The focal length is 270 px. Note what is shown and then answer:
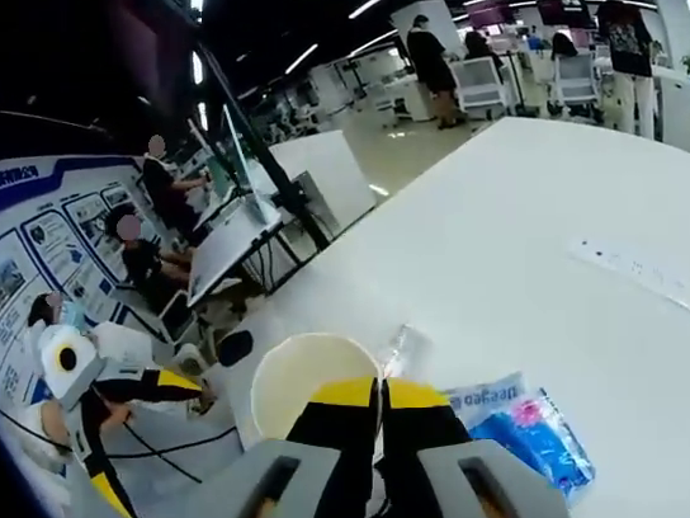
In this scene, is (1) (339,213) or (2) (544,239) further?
(1) (339,213)

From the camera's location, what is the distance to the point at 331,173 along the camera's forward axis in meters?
2.071

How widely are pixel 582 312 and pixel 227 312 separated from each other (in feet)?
7.090

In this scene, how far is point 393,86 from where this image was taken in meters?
3.758

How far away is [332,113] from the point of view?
5.199 meters

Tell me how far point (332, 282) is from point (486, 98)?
2631mm

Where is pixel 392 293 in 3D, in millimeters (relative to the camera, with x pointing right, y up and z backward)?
(78, -58, -437)

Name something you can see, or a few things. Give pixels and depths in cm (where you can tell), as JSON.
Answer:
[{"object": "flat socket strip", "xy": [637, 274]}, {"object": "cup", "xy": [303, 382], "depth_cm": 13.4}, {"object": "tissue pack", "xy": [529, 427], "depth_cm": 17.1}]

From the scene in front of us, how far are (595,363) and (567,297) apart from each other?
0.105 metres

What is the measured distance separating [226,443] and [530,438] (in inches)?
17.42

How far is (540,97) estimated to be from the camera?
254.0 cm

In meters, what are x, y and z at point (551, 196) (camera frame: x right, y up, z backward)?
(0.401, 0.127, -0.402)

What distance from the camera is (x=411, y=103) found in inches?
145.16

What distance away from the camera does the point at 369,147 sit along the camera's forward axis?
153.85 inches

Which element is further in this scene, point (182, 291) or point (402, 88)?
point (402, 88)

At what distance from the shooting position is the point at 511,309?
304 millimetres

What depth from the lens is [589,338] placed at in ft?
0.686

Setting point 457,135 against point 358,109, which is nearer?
point 457,135
